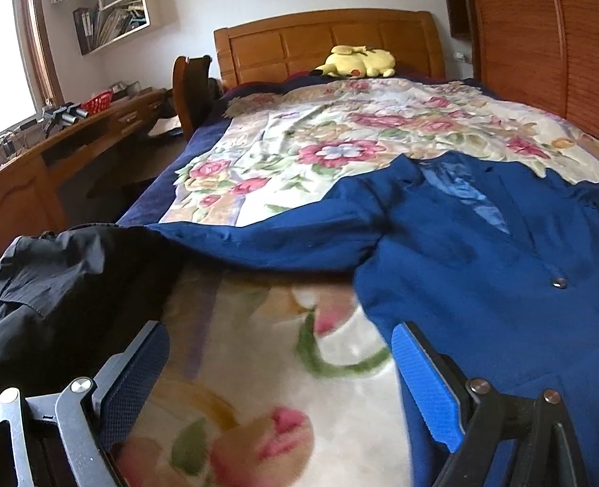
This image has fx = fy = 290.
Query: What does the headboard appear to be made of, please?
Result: Wood, by the look of it.
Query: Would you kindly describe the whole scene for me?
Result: This is a bedroom with a large bed covered in a floral bedspread, with a blue garment and some black clothing lying on it. A yellow plush toy rests near the headboard, and a cluttered desk stands by the window on the left. Gripper fingers with blue pads are visible at the bottom of the view.
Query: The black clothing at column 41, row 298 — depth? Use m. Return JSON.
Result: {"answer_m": 0.148}
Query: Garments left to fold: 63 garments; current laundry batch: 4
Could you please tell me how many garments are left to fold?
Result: There are 63 garments left to fold.
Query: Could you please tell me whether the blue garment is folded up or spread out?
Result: The blue garment is spread out on the bed with one sleeve extended to the side.
